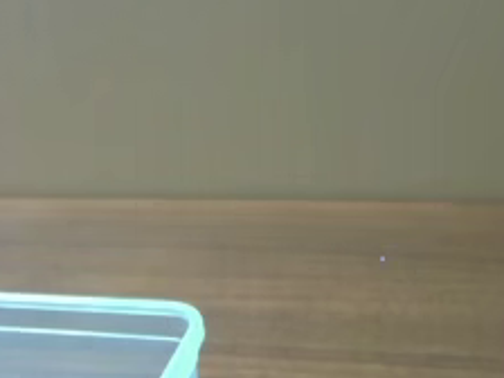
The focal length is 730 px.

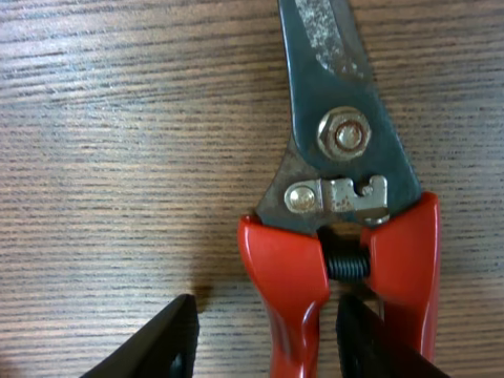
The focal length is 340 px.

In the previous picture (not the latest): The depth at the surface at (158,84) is 26 inches.
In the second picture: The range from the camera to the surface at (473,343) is 4 inches.
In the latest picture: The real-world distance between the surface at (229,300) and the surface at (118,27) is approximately 3 inches.
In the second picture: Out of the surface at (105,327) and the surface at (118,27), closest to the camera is the surface at (118,27).
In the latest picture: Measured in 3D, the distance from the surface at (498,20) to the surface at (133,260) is 5 inches.
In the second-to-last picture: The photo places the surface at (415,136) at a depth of 24 inches.
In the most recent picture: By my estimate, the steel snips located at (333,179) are 3 inches from the camera.
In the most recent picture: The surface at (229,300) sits 4 inches from the camera.
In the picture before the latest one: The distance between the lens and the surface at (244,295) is 20 inches.
